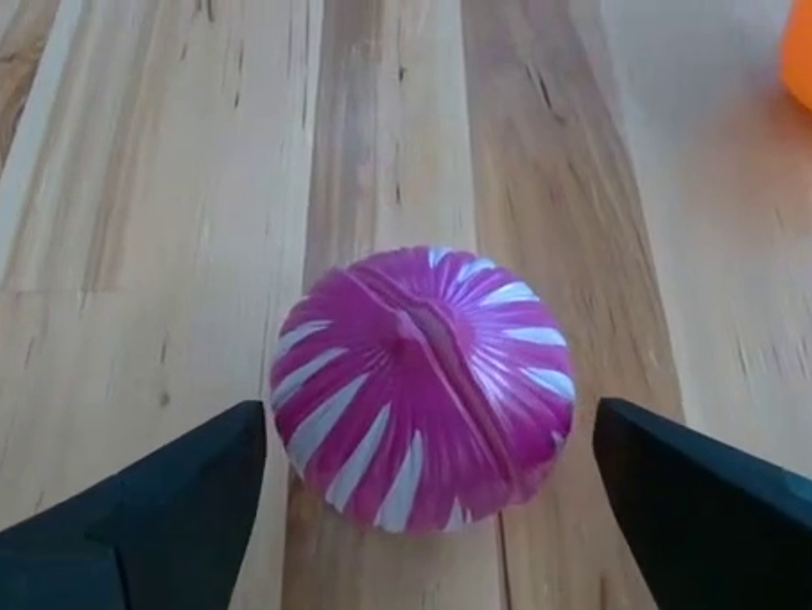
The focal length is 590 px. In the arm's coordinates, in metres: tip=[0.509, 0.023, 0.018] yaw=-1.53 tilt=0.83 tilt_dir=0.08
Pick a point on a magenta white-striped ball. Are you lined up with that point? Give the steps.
Magenta white-striped ball: pixel (425, 384)
Where the gripper would land if it went straight down: (441, 427)
Gap right in the picture ~ -0.003 m
Gap up in the picture ~ 0.001 m
Picture right, in the arm's axes = (cos(yaw), sin(yaw)) = (cos(-1.53), sin(-1.53)) = (0.041, -0.999)
Picture up, in the arm's axes = (-sin(yaw), cos(yaw)) = (0.999, 0.041)
Move = gap right * picture right + gap up * picture up = -0.003 * (0.041, -0.999) + 0.001 * (0.999, 0.041) = (0.001, 0.003) m
Goal = tip + move = (0.509, 0.023) + (0.001, 0.003) = (0.510, 0.026) m
Distance to move = sqrt(0.001**2 + 0.003**2) = 0.003 m
Lined up (within 0.02 m)? 0.003 < 0.02, so yes
